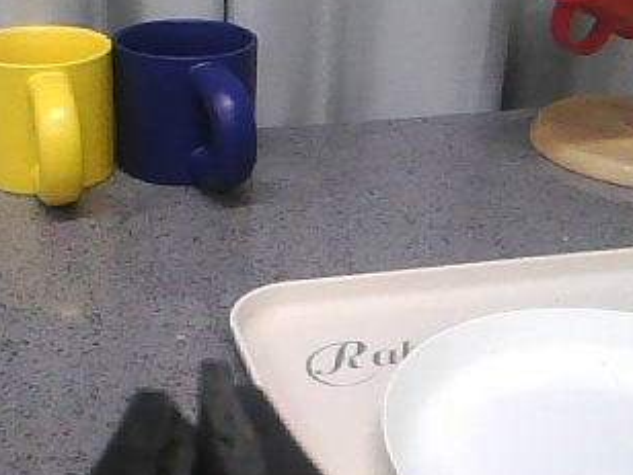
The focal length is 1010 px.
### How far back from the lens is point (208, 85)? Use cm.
56.4 centimeters

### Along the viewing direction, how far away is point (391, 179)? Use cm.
63.2 centimeters

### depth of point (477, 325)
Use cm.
43.9 centimeters

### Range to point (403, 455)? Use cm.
37.3 centimeters

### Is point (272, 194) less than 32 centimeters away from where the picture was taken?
no

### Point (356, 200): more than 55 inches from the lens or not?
no

